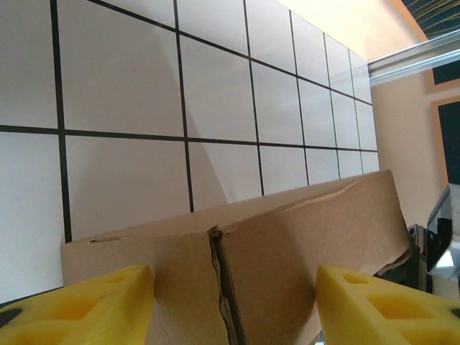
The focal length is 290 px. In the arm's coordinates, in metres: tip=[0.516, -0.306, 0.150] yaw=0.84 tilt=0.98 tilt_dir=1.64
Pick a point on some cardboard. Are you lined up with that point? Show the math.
Cardboard: pixel (235, 283)
Spot straight below the gripper: (232, 277)
Gap right in the picture ≈ -0.014 m
Gap up in the picture ≈ 0.002 m
Picture right, in the arm's axes = (cos(yaw), sin(yaw)) = (cos(0.84), sin(0.84)) = (0.667, 0.745)
Picture up, in the arm's axes = (-sin(yaw), cos(yaw)) = (-0.745, 0.667)
Move = gap right × picture right + gap up × picture up = -0.014 × (0.667, 0.745) + 0.002 × (-0.745, 0.667) = (-0.011, -0.009) m
New position = tip + move = (0.516, -0.306) + (-0.011, -0.009) = (0.505, -0.315) m
Distance to move = √((-0.011)² + (-0.009)²) = 0.014 m
Lined up (within 0.02 m)? 0.014 < 0.02, so yes
